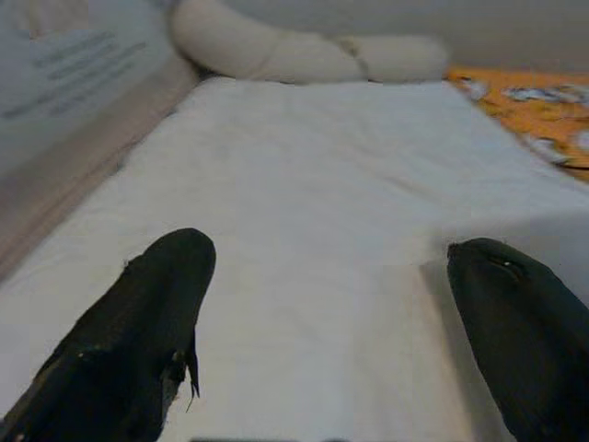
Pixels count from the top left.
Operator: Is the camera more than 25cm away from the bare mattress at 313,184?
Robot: Yes
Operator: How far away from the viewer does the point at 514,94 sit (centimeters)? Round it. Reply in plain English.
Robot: The camera is separated from the point at 514,94 by 91cm.
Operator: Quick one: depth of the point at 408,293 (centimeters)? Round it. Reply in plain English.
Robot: From where the picture was taken, the point at 408,293 is about 40cm away.
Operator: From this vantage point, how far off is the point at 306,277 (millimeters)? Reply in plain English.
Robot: From the viewpoint of this photo, the point at 306,277 is 412mm away.
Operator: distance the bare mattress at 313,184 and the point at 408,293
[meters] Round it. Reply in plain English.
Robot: A string stretched from the bare mattress at 313,184 to the point at 408,293 would measure 0.24m.
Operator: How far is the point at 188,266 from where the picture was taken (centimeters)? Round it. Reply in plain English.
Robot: The camera is separated from the point at 188,266 by 8cm.
